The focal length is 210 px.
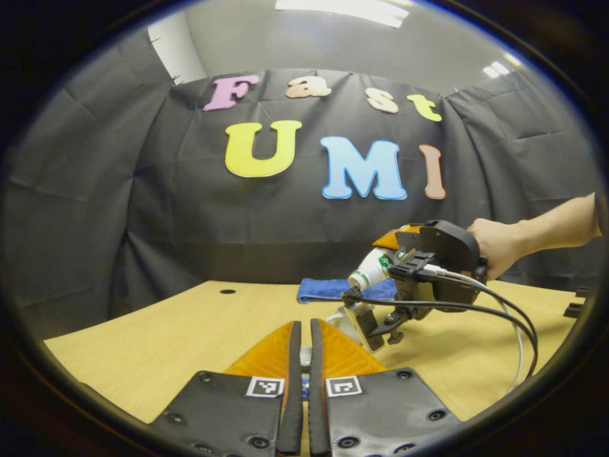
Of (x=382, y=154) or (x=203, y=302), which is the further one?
(x=382, y=154)

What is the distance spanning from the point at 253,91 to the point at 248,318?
1185 mm

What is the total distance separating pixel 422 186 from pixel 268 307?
0.881 m

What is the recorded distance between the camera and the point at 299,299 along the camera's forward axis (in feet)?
1.915

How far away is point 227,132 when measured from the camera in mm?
796

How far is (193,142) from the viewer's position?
76.7cm

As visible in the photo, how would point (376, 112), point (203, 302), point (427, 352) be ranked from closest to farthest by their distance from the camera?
point (427, 352) → point (203, 302) → point (376, 112)

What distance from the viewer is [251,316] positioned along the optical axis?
0.448 metres

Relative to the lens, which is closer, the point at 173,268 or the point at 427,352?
the point at 427,352

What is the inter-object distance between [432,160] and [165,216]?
1.322m

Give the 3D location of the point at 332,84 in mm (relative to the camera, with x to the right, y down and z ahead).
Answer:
(162, -930, 862)

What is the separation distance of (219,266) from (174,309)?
381 mm

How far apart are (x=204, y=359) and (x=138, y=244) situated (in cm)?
77.0

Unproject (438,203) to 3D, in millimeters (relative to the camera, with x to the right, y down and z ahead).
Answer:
(663, -144, 842)

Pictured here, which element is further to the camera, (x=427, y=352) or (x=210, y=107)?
(x=210, y=107)

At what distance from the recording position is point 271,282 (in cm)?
80.5

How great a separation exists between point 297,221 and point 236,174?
1.111ft

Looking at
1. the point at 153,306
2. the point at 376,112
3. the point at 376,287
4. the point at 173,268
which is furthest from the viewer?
the point at 376,112

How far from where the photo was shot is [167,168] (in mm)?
732

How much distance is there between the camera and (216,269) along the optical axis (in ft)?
2.620

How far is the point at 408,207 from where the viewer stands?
821 millimetres

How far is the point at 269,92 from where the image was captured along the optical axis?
847 mm

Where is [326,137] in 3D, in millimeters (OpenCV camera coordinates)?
(101, -468, 829)
